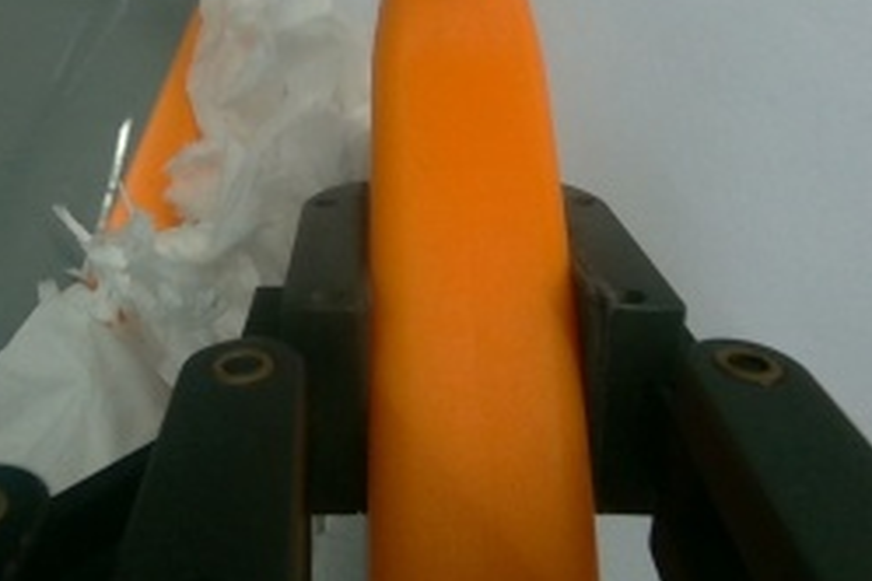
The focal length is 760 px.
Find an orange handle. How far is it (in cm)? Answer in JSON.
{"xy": [481, 484], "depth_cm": 7.3}
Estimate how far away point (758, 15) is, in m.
0.203
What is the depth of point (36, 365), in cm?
13.6
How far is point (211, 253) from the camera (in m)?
0.154
